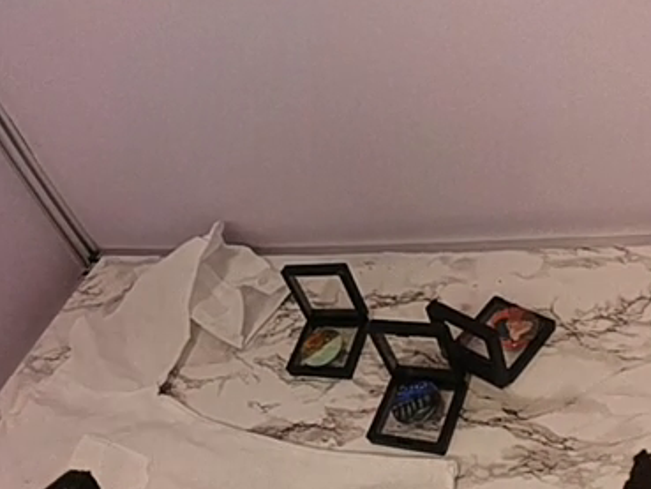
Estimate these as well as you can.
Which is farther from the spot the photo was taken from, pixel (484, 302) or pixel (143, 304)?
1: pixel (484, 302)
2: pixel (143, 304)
2
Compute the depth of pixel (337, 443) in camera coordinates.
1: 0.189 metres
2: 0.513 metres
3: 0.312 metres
2
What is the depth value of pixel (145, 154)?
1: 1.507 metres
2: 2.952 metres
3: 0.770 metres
3
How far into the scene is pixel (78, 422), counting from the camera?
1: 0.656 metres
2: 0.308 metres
1
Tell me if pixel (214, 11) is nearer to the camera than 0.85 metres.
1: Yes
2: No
1
